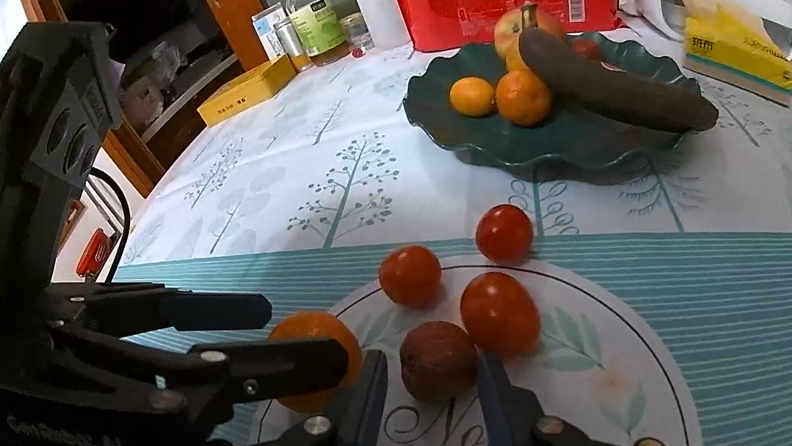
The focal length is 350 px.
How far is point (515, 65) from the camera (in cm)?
22.2
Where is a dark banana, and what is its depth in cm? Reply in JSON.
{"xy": [617, 88], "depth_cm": 16.1}
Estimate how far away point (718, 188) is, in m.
0.155
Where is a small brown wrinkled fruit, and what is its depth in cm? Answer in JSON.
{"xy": [439, 361], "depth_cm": 11.6}
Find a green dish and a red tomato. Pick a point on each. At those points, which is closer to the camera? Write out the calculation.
Green dish: pixel (572, 153), depth ≈ 18.6 cm
Red tomato: pixel (501, 313), depth ≈ 12.4 cm
Compare the depths: 12.4 < 18.6
Closer to the camera: red tomato
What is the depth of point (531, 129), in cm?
22.0
